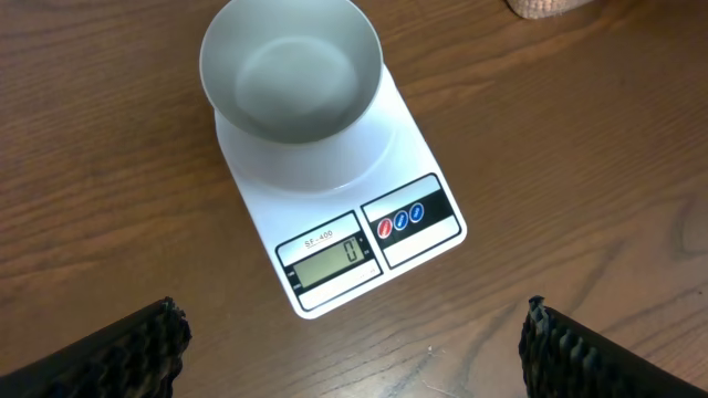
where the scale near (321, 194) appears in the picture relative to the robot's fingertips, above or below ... above
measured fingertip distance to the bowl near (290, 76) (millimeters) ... 230
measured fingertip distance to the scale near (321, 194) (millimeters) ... 180
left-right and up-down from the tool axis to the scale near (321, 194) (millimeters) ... left: 26 / down: 43
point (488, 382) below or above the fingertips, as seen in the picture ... below
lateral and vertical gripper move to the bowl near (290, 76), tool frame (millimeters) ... left: 51 / up: 35
